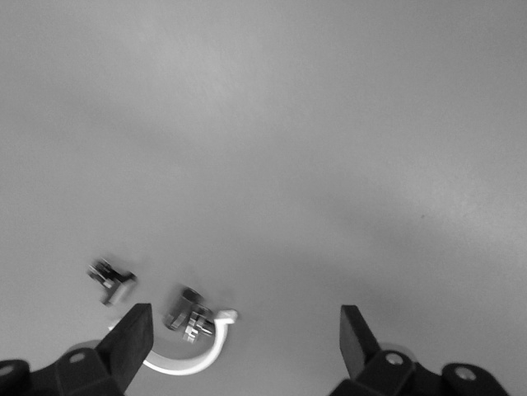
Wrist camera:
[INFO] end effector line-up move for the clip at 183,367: 122 mm to the left; 231 mm down
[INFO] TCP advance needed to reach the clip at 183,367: 321 mm
